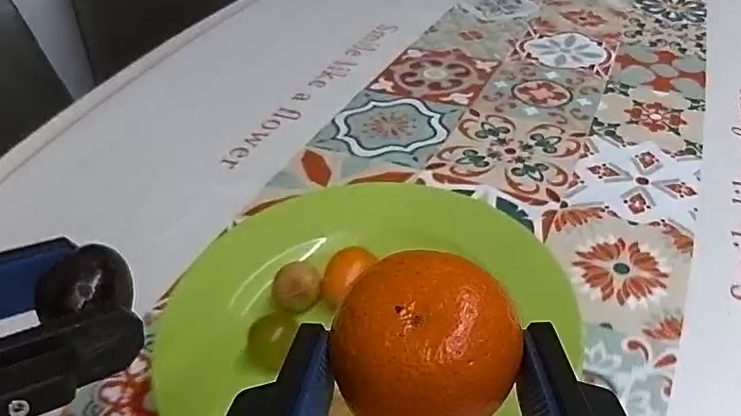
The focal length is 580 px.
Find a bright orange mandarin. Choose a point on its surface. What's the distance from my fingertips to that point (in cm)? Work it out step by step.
Where the fingertips would meet: at (430, 341), depth ≈ 12.9 cm
Bright orange mandarin: at (429, 357), depth ≈ 10.2 cm
Ahead = object depth − fingertip depth = 10.2 − 12.9 = -2.7 cm
Right of the fingertips ≈ 0.0 cm
Down from the fingertips ≈ -0.4 cm
Total distance = √(ahead² + right² + down²) = √((-2.7)² + 0.0² + (-0.4)²) = 2.7 cm
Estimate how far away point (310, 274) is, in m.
0.30
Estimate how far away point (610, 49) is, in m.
0.55
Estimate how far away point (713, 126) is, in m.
0.44
